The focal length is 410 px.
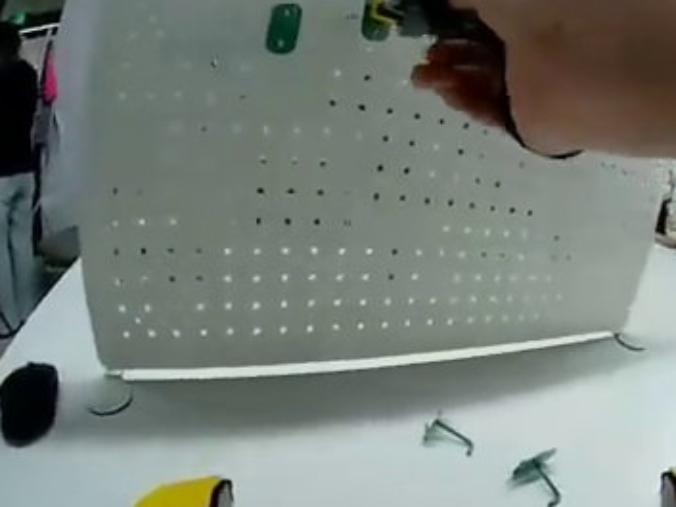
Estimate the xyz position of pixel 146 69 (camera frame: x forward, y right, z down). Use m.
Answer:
(0.282, -0.165, -0.148)

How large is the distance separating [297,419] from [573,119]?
1.017ft

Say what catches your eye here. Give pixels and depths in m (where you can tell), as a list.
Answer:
- white perforated pegboard (364, 184): 0.356 m
- white bench (326, 490): 0.254 m
- mounted hook (284, 29): 0.297 m
- held hook (378, 14)

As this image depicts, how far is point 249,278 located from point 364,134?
0.521 ft

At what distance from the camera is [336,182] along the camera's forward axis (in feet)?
1.149

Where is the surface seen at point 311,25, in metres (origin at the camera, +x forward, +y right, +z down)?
(0.301, -0.033, -0.188)

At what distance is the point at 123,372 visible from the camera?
360 millimetres

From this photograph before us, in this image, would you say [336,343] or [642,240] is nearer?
[336,343]

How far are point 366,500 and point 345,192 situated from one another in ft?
0.816

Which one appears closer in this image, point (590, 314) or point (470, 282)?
point (470, 282)

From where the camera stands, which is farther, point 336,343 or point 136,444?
point 336,343

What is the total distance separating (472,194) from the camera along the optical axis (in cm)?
38.3

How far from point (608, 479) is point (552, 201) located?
0.997 feet

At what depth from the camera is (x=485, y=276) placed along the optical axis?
0.418m

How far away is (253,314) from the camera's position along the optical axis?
0.368 m

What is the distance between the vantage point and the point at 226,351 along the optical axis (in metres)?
0.372

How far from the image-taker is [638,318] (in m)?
0.588

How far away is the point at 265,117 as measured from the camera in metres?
0.319
